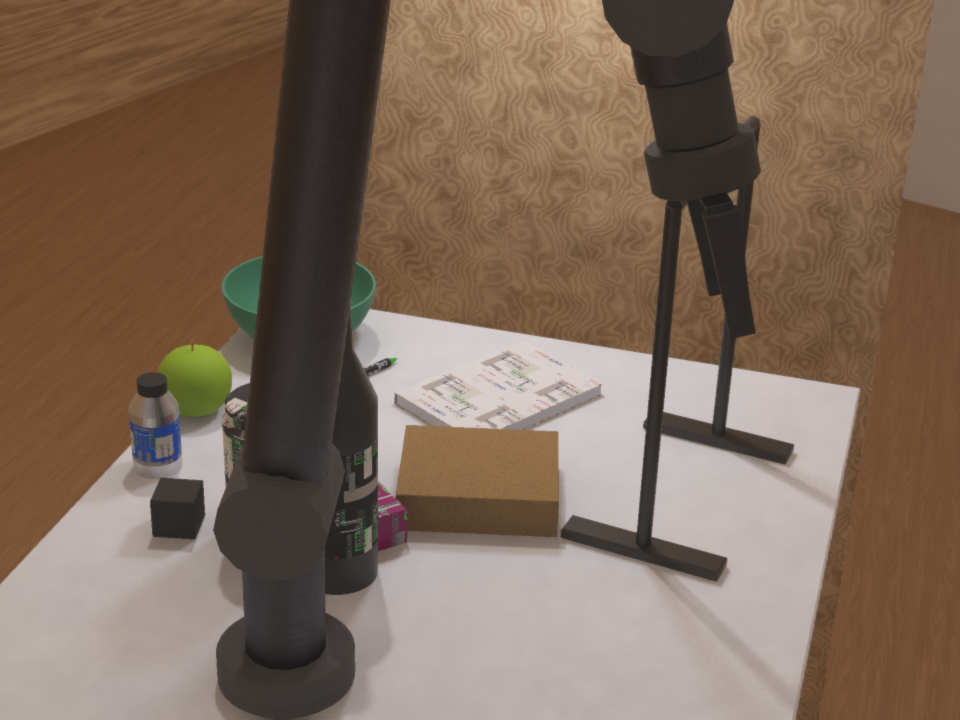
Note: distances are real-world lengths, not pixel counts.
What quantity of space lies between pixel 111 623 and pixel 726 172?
70.4 centimetres

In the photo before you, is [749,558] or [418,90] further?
[418,90]

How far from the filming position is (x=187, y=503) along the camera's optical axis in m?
1.60

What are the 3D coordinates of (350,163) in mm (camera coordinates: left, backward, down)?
(92, -1190, -139)

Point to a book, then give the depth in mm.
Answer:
(500, 391), 1865 mm

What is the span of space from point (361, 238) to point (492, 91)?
0.945 feet

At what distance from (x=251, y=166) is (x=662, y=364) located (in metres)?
3.05

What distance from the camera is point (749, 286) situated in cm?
212.6

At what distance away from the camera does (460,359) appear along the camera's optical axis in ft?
6.43

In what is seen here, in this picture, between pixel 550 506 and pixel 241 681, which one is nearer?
pixel 241 681

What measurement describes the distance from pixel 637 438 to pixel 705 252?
560 mm

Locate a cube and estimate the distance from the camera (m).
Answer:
[177, 508], 1.606 m

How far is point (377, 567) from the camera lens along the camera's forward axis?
157.8 cm

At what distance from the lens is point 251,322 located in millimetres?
1904

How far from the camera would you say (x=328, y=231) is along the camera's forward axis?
3.972 ft

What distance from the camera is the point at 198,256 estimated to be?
12.894 ft

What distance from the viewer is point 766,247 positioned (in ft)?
6.88

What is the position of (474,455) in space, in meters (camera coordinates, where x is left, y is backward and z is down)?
(0.006, -1.694, 0.096)

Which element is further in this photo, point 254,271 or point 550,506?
point 254,271
